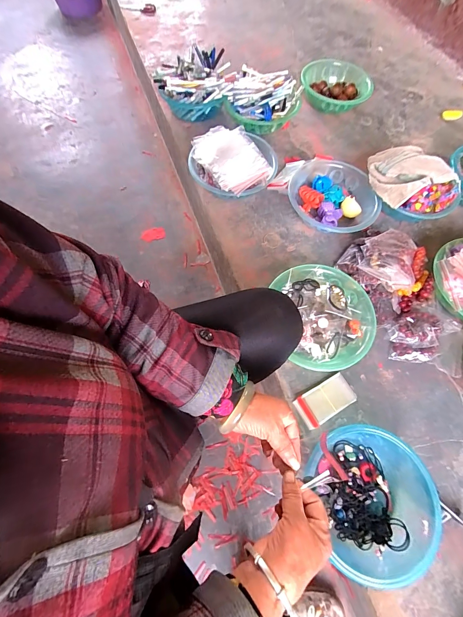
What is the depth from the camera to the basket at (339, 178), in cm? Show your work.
Edges: (289, 199), (380, 200)
True size parallel to the image plane ~ 24.9 cm
Size in pixels = sqrt((380 - 289)**2 + (200 - 199)**2) = 91 px
Focal length ~ 290 px
Distance from the camera = focal length * true size / size in pixels = 290 * 24.9 / 91 = 79.4 cm
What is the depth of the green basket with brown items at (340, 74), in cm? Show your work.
Edges: (301, 85), (374, 85)
True size parallel to the image plane ~ 24.2 cm
Size in pixels = 374 - 301 = 73 px
Distance from the camera = focal length * true size / size in pixels = 290 * 24.2 / 73 = 96.1 cm
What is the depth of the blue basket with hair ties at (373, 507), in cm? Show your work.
Edges: (374, 426), (375, 590)
True size parallel to the image plane ~ 29.0 cm
Size in pixels = sqrt((375 - 374)**2 + (590 - 426)**2) = 164 px
Distance from the camera = focal length * true size / size in pixels = 290 * 29.0 / 164 = 51.3 cm
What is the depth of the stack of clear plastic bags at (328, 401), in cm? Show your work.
Edges: (300, 417), (349, 385)
True size parallel to the image plane ~ 12.3 cm
Size in pixels = sqrt((349 - 300)**2 + (417 - 385)**2) = 59 px
Distance from the camera = focal length * true size / size in pixels = 290 * 12.3 / 59 = 60.5 cm
